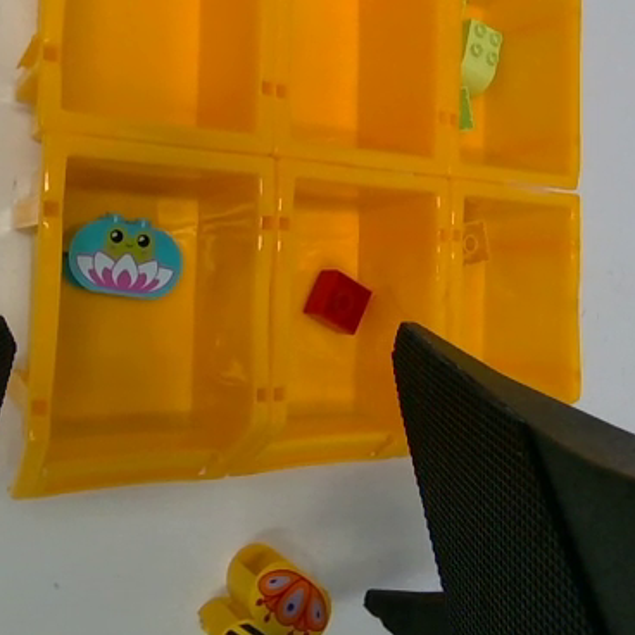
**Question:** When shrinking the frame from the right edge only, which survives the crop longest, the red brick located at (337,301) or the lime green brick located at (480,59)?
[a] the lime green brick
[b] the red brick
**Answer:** [b]

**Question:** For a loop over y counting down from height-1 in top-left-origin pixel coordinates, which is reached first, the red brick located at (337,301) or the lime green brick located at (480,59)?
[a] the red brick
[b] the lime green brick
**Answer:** [a]

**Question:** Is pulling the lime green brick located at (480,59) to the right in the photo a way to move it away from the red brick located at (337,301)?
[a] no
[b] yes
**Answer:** [b]

